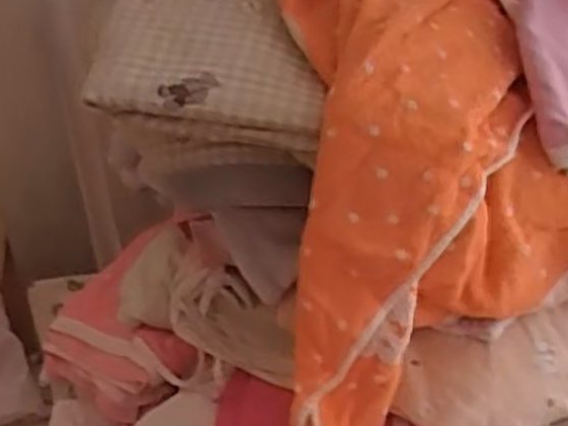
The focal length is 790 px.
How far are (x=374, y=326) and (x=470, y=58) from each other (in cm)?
25.4

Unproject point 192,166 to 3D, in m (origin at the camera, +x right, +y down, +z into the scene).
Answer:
(-0.089, -0.045, 0.765)

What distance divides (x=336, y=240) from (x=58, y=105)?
23.41 inches

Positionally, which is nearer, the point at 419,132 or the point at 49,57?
the point at 419,132

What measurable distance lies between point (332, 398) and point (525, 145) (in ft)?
0.93

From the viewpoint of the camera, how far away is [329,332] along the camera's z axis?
686 mm

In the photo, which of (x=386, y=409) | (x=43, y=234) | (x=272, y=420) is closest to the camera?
(x=386, y=409)

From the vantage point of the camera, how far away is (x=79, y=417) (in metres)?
1.04

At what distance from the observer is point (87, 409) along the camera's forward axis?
1.04 meters

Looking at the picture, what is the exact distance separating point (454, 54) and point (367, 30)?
0.268 feet

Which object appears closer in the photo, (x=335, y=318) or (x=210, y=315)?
(x=335, y=318)

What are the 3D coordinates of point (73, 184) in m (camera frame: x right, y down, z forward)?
(-0.333, -0.045, 1.228)

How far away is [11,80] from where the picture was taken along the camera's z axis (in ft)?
3.75

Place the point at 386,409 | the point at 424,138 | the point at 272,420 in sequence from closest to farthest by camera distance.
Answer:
the point at 424,138 → the point at 386,409 → the point at 272,420

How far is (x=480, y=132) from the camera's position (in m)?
0.70

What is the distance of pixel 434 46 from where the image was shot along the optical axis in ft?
2.31

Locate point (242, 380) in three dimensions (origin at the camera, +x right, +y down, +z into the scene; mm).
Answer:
(-45, 180, 853)

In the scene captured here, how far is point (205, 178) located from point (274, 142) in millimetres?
94

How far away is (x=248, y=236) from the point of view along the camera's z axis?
0.84m

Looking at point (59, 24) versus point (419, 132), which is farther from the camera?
point (59, 24)

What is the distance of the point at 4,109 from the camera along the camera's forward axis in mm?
1193

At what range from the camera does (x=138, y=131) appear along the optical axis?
740 mm

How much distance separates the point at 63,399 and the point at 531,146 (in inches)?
27.12
